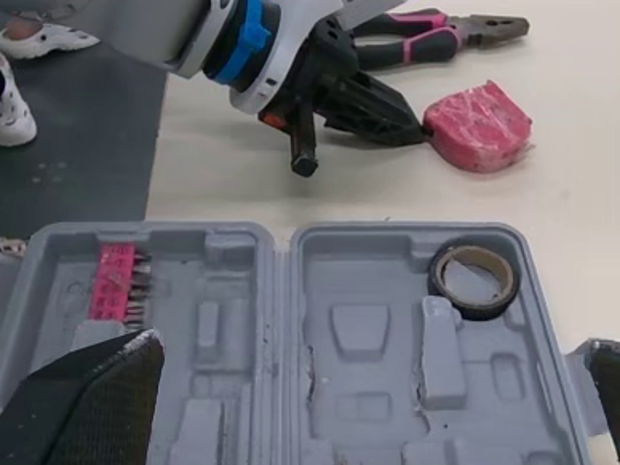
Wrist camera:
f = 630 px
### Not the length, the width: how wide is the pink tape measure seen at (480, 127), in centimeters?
5.8 cm

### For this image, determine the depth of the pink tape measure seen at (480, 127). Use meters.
0.365 m

